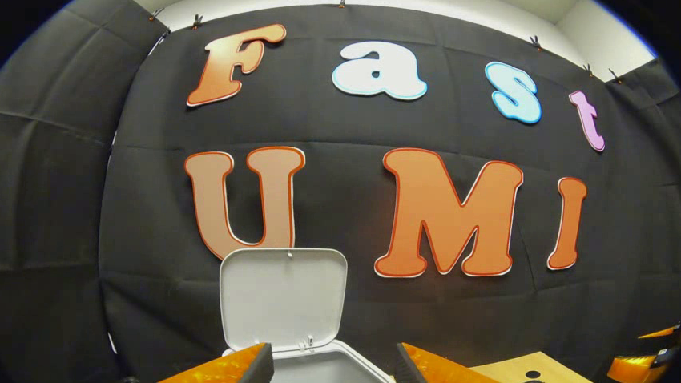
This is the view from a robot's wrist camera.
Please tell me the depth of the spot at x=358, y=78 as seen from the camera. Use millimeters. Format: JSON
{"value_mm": 597}

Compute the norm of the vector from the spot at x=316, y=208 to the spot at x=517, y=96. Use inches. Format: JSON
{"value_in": 26.1}

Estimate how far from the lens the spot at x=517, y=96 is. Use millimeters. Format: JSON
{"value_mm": 557}

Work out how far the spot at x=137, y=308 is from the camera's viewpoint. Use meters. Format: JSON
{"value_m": 0.500}

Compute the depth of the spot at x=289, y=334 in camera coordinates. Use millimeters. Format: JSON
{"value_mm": 367}

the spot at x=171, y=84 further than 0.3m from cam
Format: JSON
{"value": true}

